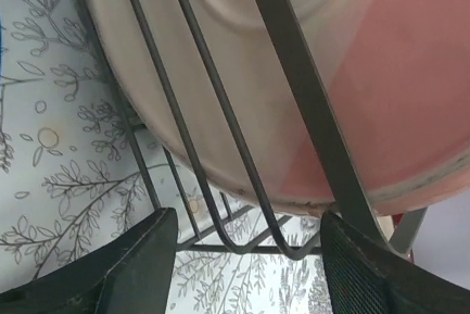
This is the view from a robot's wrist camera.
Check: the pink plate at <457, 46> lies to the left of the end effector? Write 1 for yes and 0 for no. 0
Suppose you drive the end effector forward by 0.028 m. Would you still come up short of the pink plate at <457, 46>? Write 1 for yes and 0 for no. 0
